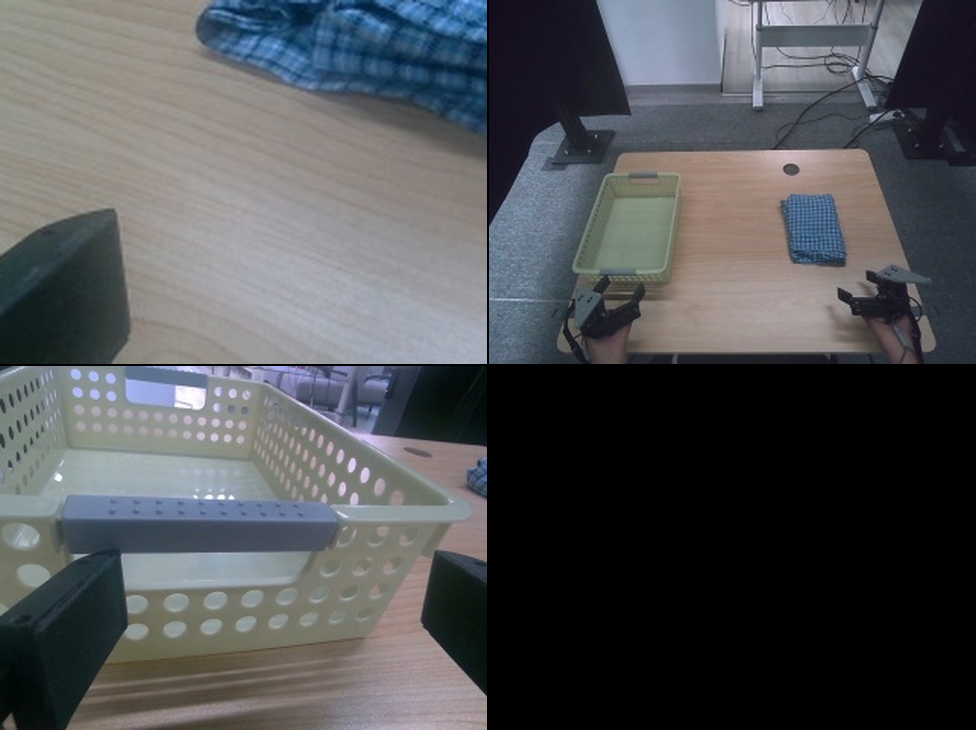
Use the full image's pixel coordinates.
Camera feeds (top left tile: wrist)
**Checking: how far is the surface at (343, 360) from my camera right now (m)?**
~0.122 metres.

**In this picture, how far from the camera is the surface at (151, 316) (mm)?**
~147 millimetres.

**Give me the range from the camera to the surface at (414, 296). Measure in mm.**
~124 millimetres.

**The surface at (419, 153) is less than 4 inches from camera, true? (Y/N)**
N.

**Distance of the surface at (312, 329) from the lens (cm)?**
~12.9 centimetres.

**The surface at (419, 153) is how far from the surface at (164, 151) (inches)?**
~3.2 inches.

